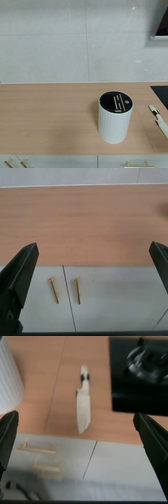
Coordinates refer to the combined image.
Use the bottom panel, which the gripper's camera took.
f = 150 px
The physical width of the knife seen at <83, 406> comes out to 4.3 cm.
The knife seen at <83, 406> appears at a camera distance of 47.3 cm.
